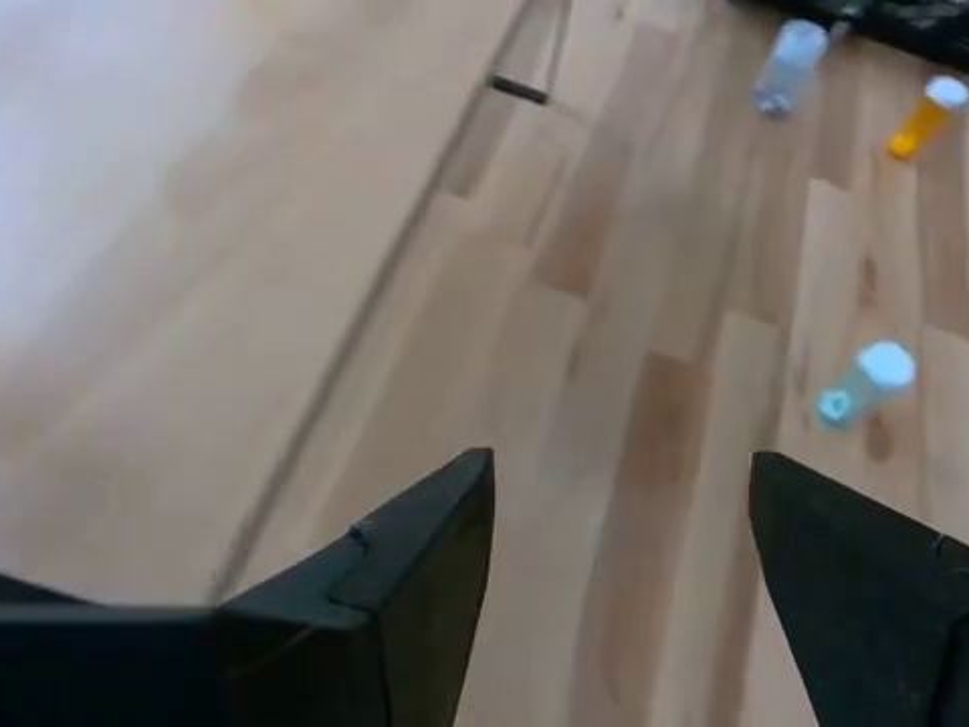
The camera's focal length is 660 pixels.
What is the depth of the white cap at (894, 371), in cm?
34.1
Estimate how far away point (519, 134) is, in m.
0.46
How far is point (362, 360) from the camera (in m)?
0.36
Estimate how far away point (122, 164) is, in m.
0.22
